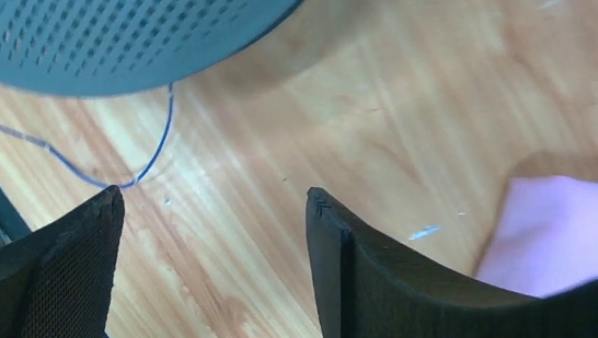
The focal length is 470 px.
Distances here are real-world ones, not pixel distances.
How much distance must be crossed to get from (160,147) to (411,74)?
12.1 cm

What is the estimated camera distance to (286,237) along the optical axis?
238mm

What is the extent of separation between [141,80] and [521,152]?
16.8cm

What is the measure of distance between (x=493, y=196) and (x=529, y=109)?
42 millimetres

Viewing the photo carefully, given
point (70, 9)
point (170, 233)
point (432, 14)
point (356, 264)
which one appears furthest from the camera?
point (170, 233)

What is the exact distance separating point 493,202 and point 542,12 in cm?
8.5

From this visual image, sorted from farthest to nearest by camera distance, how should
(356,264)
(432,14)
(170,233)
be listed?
1. (170,233)
2. (432,14)
3. (356,264)

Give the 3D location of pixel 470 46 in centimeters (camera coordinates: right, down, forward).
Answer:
(7.2, -5.3, 20.9)

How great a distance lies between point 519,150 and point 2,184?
10.02 inches

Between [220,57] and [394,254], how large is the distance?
0.083m

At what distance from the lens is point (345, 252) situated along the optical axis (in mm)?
99

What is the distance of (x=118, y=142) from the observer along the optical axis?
0.224 m

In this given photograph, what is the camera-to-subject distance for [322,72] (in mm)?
213

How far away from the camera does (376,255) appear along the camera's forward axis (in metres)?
0.094

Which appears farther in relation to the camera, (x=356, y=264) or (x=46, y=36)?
(x=46, y=36)

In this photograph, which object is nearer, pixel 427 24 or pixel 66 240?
pixel 66 240

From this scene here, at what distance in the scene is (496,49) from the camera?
0.686 ft

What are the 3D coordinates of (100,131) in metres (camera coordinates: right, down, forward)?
(-0.099, -0.018, 0.222)

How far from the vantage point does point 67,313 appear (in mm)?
92

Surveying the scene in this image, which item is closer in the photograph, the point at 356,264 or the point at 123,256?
the point at 356,264

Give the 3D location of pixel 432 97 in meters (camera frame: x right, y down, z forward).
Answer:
(0.058, -0.032, 0.216)

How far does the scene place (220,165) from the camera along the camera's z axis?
227 mm

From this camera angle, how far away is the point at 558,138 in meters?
0.221
